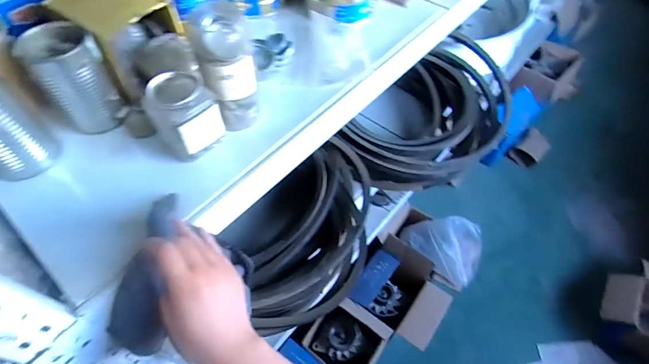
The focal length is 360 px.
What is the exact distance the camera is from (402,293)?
126.9 centimetres

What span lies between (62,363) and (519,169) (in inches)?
67.20

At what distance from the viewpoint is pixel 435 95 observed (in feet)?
2.94

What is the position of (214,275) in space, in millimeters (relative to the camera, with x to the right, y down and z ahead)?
(-105, 89, 342)

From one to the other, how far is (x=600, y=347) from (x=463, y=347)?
0.46m

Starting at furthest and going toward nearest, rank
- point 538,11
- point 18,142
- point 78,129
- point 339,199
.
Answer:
point 538,11, point 339,199, point 78,129, point 18,142

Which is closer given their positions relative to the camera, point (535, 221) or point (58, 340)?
point (58, 340)

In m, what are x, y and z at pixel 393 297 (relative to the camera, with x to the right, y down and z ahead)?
(0.242, 0.410, 1.265)

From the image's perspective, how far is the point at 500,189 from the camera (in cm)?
163.0

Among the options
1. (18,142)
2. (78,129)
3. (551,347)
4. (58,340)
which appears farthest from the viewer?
(551,347)

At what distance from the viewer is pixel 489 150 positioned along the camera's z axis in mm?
1626

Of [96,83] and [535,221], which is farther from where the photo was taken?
[535,221]

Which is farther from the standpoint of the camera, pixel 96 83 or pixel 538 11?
pixel 538 11

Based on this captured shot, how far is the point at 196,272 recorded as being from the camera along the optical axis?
335 millimetres

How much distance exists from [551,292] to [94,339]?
1.52 meters

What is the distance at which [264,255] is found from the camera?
0.60 m

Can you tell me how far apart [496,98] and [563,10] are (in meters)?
1.27

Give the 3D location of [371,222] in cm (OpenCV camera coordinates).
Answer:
(15.6, 13.5, 118.2)

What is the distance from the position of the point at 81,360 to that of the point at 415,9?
2.249 ft

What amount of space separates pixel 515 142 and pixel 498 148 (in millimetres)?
147

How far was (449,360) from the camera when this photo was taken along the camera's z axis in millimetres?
1353

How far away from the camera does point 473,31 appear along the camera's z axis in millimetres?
1108

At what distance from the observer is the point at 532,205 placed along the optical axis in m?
1.57
